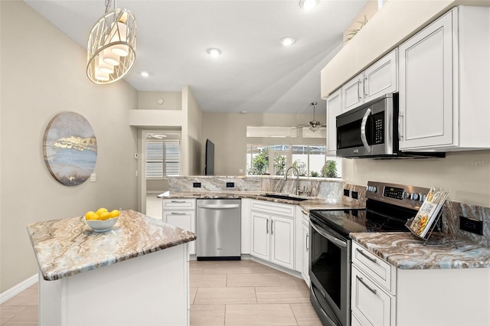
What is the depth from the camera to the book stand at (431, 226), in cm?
139.6
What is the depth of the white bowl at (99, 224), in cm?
152.3
